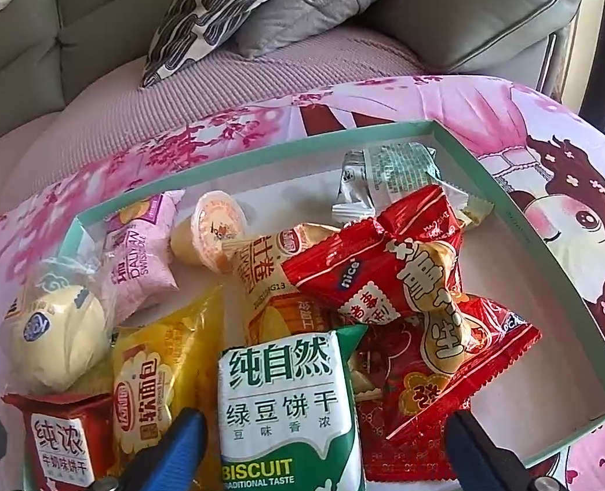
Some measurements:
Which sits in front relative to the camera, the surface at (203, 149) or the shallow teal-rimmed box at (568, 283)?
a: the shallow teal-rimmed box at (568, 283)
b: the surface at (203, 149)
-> a
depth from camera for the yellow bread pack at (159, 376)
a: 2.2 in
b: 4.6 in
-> b
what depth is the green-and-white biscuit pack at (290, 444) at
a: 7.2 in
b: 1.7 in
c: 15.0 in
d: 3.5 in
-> d
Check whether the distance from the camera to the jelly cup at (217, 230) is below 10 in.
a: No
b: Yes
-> b
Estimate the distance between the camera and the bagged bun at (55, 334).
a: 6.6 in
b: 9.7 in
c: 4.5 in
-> c
